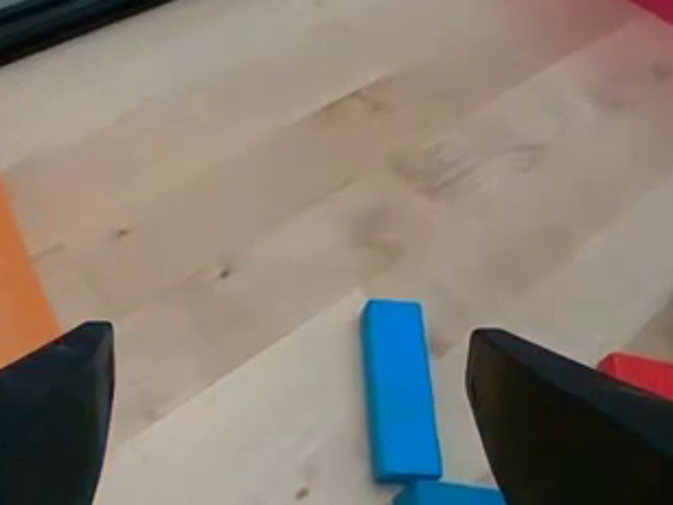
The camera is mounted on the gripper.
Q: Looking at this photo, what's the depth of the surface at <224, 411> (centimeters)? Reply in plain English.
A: I'd say 28.7 centimeters.
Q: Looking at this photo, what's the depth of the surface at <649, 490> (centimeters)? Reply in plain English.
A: I'd say 7.4 centimeters.
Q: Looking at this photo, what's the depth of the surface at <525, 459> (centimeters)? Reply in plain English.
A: I'd say 9.6 centimeters.
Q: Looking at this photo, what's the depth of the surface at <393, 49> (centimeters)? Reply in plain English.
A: I'd say 43.1 centimeters.
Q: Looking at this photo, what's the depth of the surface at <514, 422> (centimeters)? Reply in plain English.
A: I'd say 9.8 centimeters.
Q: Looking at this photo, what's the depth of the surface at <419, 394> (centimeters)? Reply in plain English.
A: I'd say 29.9 centimeters.
